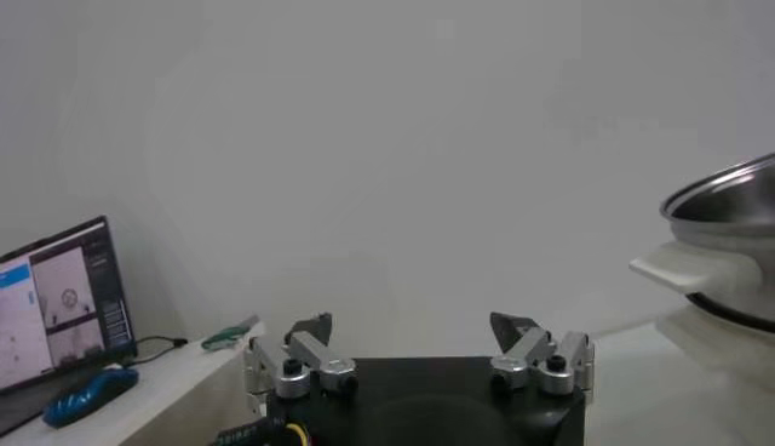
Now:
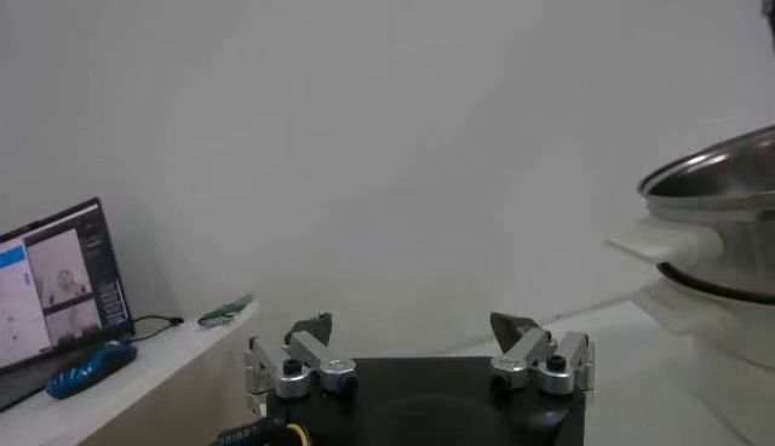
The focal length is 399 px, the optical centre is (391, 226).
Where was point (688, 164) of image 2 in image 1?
[713, 184]
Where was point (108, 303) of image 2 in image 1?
[111, 323]
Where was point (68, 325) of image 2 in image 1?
[70, 345]
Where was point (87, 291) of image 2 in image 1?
[91, 310]
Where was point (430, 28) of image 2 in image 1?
[440, 47]
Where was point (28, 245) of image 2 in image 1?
[33, 263]
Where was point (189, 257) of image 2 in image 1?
[194, 276]
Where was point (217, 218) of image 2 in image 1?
[223, 237]
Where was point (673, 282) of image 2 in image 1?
[707, 314]
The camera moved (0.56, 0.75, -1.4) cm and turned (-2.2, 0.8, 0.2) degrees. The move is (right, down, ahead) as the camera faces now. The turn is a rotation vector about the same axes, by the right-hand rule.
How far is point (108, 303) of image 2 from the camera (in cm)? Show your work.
Same point in image 1: (111, 323)
Lens distortion: small
Without the rotation = (111, 323) rotated by (2.2, -0.8, -0.2) degrees = (105, 309)
Disparity in y = 309 - 303 = 6 px, too small to triangulate
Depth: about 68.3 cm
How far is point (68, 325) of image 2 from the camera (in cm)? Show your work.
Same point in image 1: (70, 345)
Lens distortion: small
Without the rotation = (70, 345) rotated by (2.2, -0.8, -0.2) degrees = (65, 331)
Disparity in y = 331 - 325 = 6 px, too small to triangulate
Depth: about 69.9 cm
